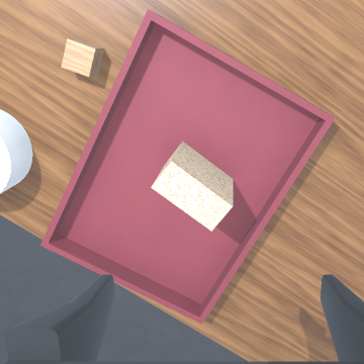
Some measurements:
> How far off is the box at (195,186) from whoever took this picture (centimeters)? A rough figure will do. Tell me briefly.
38 centimetres from the camera.
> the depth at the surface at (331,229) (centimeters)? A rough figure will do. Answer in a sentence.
It's roughly 47 centimetres from the lens.
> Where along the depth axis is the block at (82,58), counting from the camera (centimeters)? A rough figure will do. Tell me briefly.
41 centimetres.
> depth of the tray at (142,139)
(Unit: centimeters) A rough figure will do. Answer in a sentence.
The camera is 46 centimetres from the tray at (142,139).
